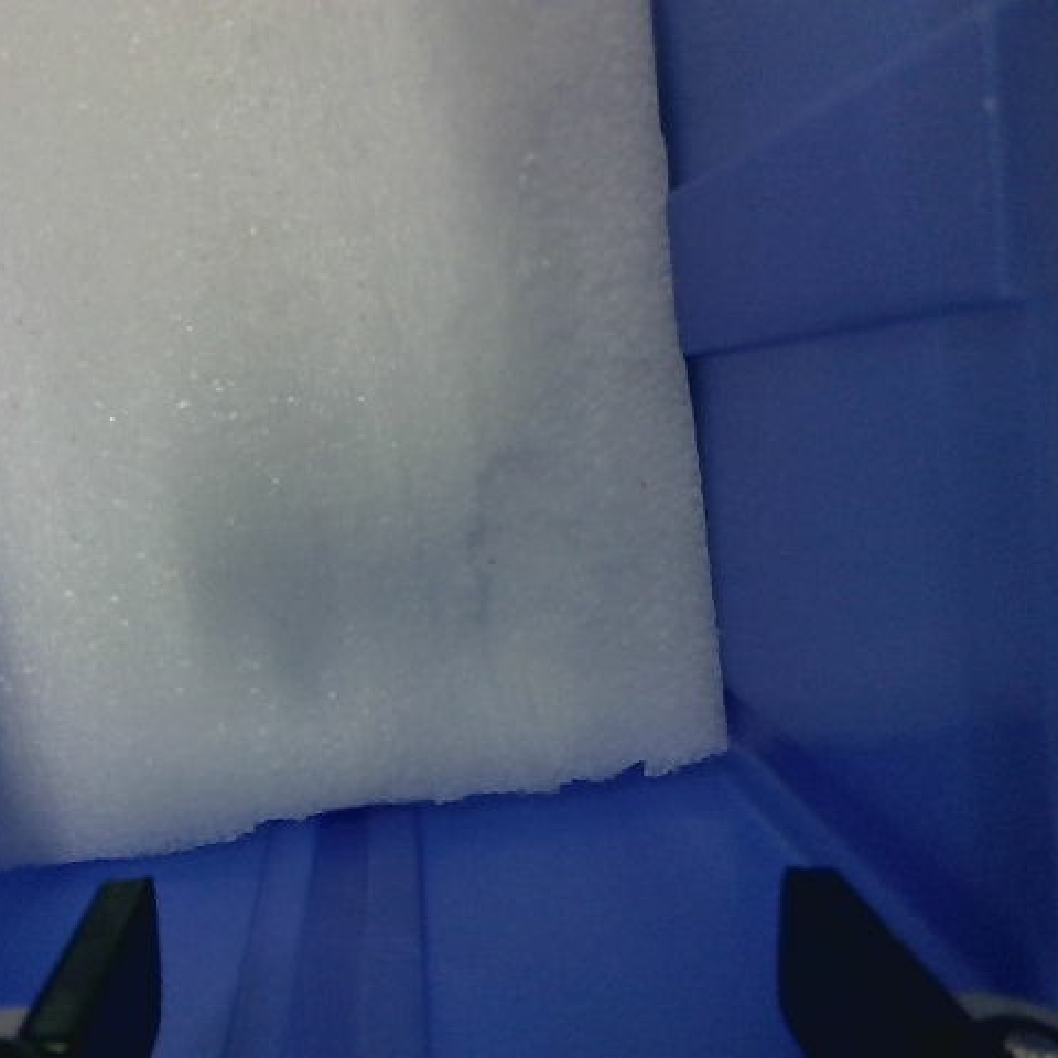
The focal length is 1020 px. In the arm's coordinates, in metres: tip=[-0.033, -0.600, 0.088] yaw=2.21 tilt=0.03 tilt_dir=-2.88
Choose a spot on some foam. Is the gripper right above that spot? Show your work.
Foam: at (265, 307)
Going straight down, the gripper lands at: (437, 774)
Gap right in the picture ≈ -0.034 m
Gap up in the picture ≈ 0.100 m
Picture right, in the arm's axes = (cos(yaw), sin(yaw)) = (cos(2.21), sin(2.21)) = (-0.597, 0.803)
Picture up, in the arm's axes = (-sin(yaw), cos(yaw)) = (-0.803, -0.597)
Move = gap right × picture right + gap up × picture up = -0.034 × (-0.597, 0.803) + 0.100 × (-0.803, -0.597) = (-0.060, -0.087) m
Goal = tip + move = (-0.033, -0.600) + (-0.060, -0.087) = (-0.093, -0.687) m
Distance to move = √((-0.060)² + (-0.087)²) = 0.106 m
Lined up (within 0.02 m)? 0.106 ≥ 0.02, so no
